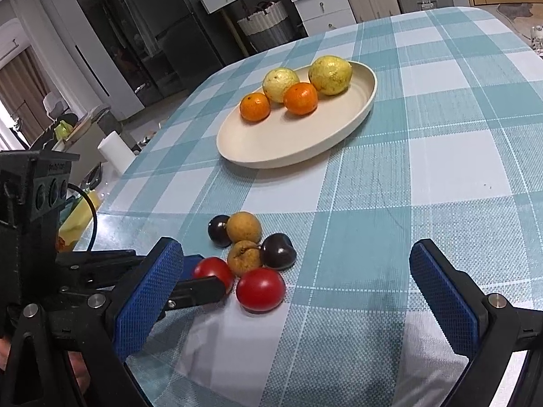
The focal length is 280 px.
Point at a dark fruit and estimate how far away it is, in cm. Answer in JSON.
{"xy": [277, 249], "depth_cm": 17.7}
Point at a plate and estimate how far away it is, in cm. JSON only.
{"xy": [284, 139], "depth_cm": 29.9}
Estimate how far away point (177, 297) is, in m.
0.14
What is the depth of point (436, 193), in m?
0.18
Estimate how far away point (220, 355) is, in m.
0.15
